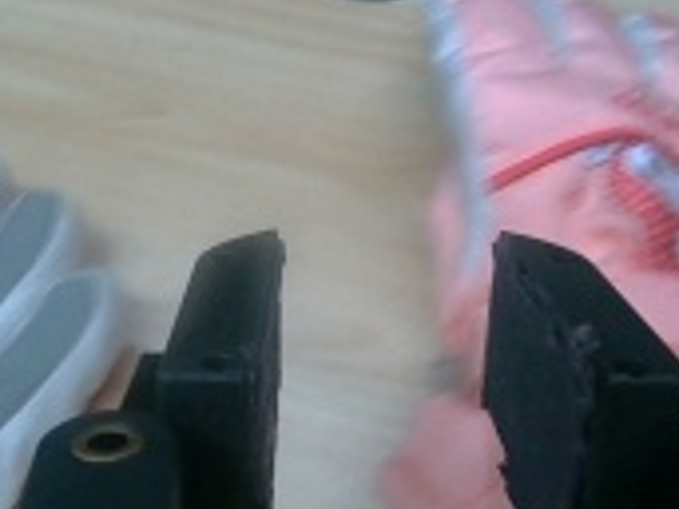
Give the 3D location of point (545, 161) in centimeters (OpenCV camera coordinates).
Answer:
(4.8, -2.2, 20.6)

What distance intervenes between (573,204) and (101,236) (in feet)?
0.47

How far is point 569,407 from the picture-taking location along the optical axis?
0.252ft

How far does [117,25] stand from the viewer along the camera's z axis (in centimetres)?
33.5

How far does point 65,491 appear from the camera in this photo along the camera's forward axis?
63mm

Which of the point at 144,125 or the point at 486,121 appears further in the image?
the point at 144,125

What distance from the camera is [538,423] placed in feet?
0.28

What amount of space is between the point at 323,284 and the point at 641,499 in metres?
0.18

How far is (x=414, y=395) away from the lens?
223 millimetres

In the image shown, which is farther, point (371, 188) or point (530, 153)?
point (371, 188)

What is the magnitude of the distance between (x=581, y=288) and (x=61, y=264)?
0.17m

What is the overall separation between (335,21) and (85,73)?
95 mm

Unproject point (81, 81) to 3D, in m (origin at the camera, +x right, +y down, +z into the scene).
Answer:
(-0.096, -0.064, 0.316)

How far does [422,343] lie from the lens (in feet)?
0.76

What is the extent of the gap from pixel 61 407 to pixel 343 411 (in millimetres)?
70

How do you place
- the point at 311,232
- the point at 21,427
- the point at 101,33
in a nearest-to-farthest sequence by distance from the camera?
the point at 21,427 → the point at 311,232 → the point at 101,33

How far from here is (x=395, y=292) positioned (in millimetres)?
244

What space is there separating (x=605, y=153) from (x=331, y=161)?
3.81 inches

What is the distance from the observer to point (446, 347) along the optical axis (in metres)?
0.23

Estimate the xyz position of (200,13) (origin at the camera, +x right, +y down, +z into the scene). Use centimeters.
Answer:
(-5.4, -9.3, 33.5)

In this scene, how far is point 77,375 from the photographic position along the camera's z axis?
0.21 metres

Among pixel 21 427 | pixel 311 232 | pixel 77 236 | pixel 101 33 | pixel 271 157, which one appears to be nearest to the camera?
pixel 21 427

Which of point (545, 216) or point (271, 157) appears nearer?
point (545, 216)
